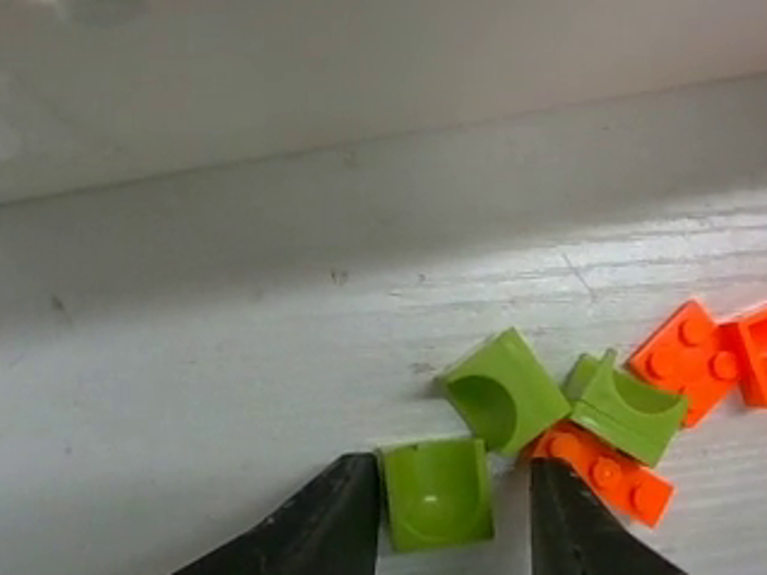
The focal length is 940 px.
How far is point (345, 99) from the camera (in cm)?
12.3
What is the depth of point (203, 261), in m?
0.150
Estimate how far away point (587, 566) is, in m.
0.098
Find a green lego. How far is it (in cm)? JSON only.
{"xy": [433, 479], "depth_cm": 14.8}
